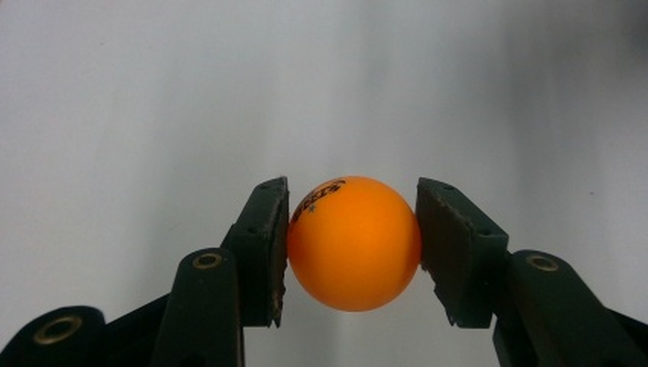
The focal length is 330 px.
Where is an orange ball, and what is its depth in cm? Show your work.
Position in the image: (353, 242)
Endpoints: (356, 176), (356, 311)
Size in pixels = 311 - 176 = 135 px
Actual size ~ 3.2 cm
Depth = focal length * actual size / size in pixels = 330 * 3.2 / 135 = 7.8 cm
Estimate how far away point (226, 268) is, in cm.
6.5
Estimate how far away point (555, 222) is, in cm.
16.9
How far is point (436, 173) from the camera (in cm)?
18.1
